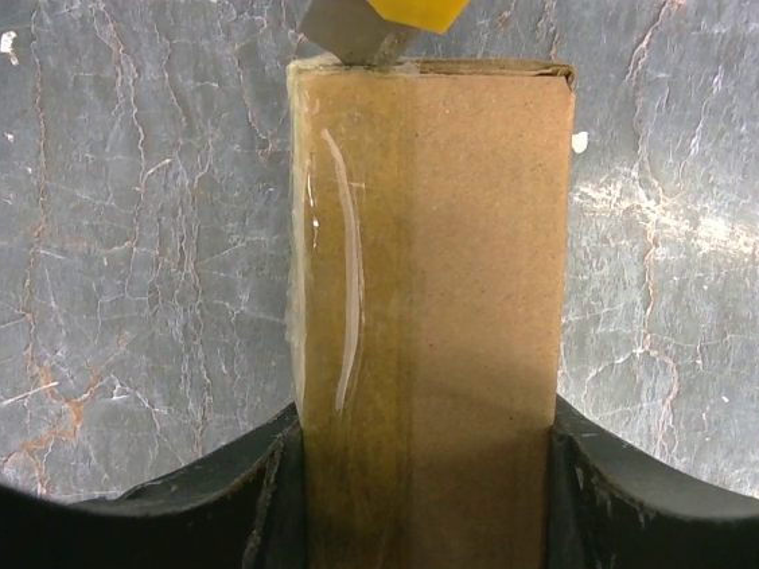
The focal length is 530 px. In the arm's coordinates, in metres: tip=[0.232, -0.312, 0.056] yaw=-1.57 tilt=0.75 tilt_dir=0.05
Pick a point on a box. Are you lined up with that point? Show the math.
Box: pixel (432, 162)
Spot straight below the gripper: (427, 393)
Error right in the picture ≈ 0.004 m
Error up in the picture ≈ 0.056 m
Picture right, in the arm's axes = (cos(yaw), sin(yaw)) = (cos(-1.57), sin(-1.57)) = (0.001, -1.000)
Picture up, in the arm's axes = (-sin(yaw), cos(yaw)) = (1.000, 0.001)
Move = error right × picture right + error up × picture up = 0.004 × (0.001, -1.000) + 0.056 × (1.000, 0.001) = (0.056, -0.004) m
Target = tip + move = (0.232, -0.312) + (0.056, -0.004) = (0.288, -0.316) m
Length of the move = √(0.056² + (-0.004)²) = 0.056 m
Lined up (within 0.02 m)? 0.056 ≥ 0.02, so no
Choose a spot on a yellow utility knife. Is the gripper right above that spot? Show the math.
Yellow utility knife: pixel (366, 32)
Spot straight below the gripper: (427, 393)
Error right in the picture ≈ -0.008 m
Error up in the picture ≈ 0.078 m
Picture right, in the arm's axes = (cos(yaw), sin(yaw)) = (cos(-1.57), sin(-1.57)) = (0.001, -1.000)
Picture up, in the arm's axes = (-sin(yaw), cos(yaw)) = (1.000, 0.001)
Move = error right × picture right + error up × picture up = -0.008 × (0.001, -1.000) + 0.078 × (1.000, 0.001) = (0.078, 0.008) m
Target = tip + move = (0.232, -0.312) + (0.078, 0.008) = (0.310, -0.304) m
Length of the move = √(0.078² + 0.008²) = 0.078 m
Lined up (within 0.02 m)? 0.078 ≥ 0.02, so no
